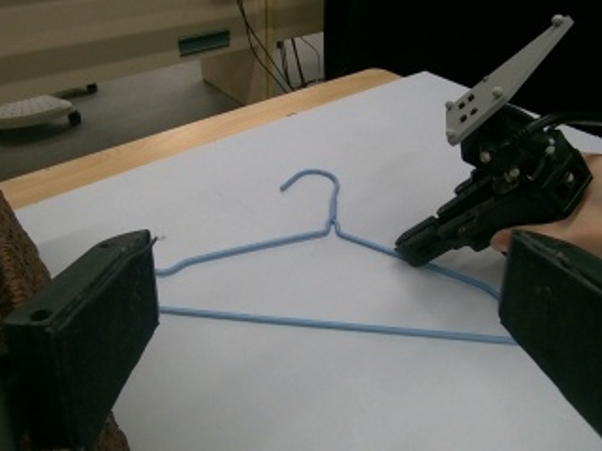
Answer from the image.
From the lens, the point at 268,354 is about 0.276 metres away.
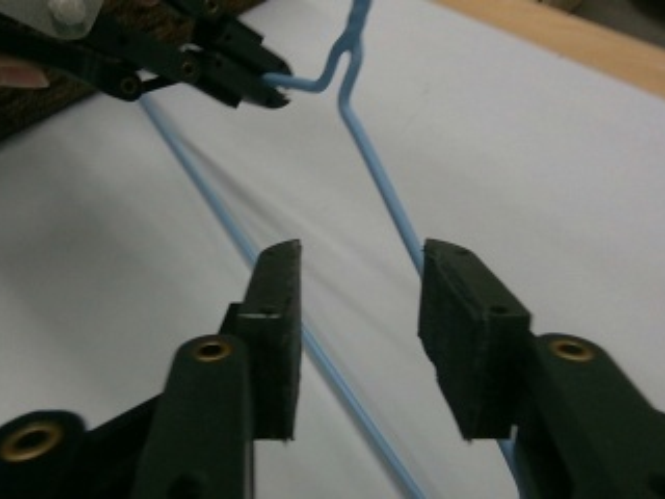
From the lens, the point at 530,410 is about 0.070 metres away.
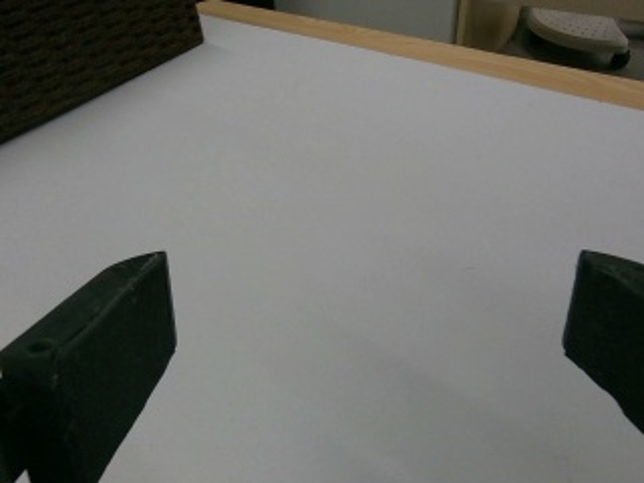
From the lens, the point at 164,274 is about 0.087 metres away.
